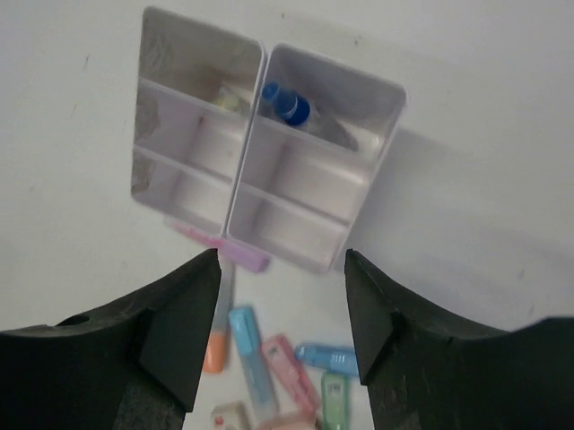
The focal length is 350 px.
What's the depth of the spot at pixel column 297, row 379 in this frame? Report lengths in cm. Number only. 34.9
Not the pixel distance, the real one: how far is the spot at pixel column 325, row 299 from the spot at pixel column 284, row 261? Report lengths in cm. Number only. 8.6
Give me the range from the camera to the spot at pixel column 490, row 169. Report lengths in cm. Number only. 33.3
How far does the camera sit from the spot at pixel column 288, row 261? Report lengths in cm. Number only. 30.1
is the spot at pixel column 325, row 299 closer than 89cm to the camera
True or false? true
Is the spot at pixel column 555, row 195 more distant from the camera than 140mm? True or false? true
